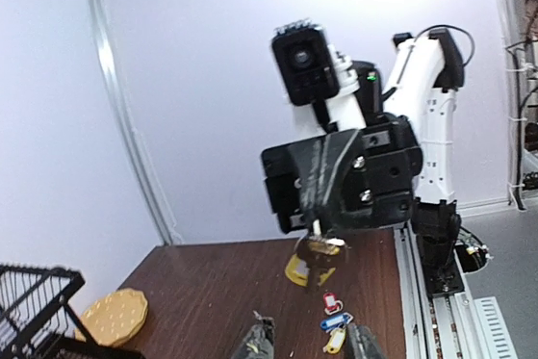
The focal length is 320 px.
Question: The yellow-tagged key at (333, 346), left of the hand or right of it? Reply in plain English.
Answer: For alignment with the yellow-tagged key at (333, 346), the direction of travel is right.

Question: need the TCP aimed at the yellow-tagged key at (333, 346), camera frame up or down? Reply in plain English.
Answer: For the jaws to point directly at the yellow-tagged key at (333, 346), the camera frame direction is down.

Question: how far forward must the claw go to be level with the yellow-tagged key at (333, 346)
[millimeters] Reply in plain English.
Answer: Along the tool axis, the yellow-tagged key at (333, 346) sits beyond the tool tip by 243 millimetres.

